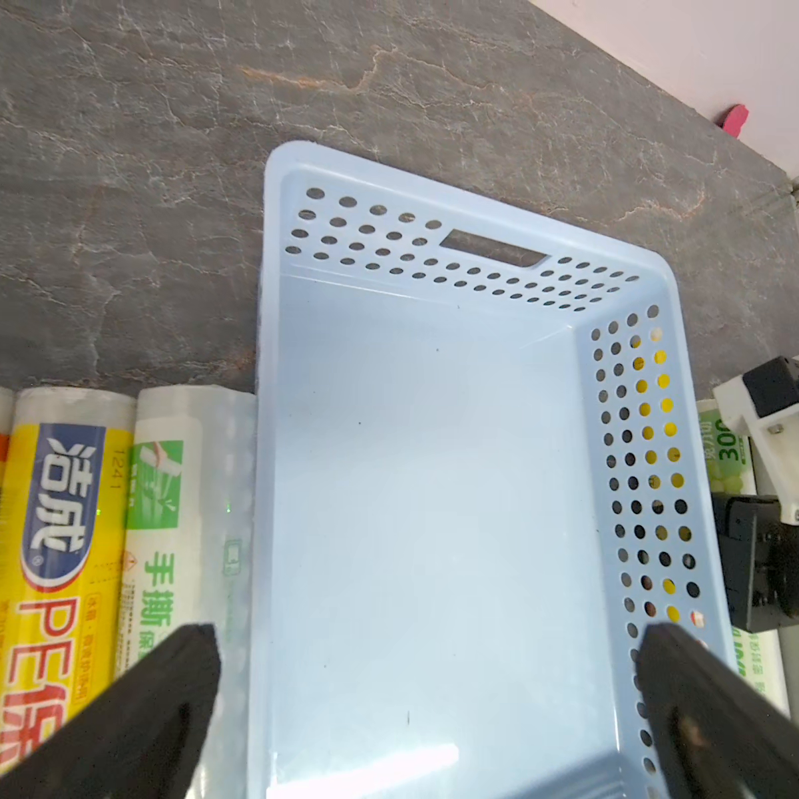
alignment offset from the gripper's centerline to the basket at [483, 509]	right by 4.1 centimetres and down by 10.1 centimetres
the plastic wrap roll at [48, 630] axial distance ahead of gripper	3.8 centimetres
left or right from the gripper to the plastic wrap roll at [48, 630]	left
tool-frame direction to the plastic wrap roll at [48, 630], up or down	down
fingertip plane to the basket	16.0 centimetres
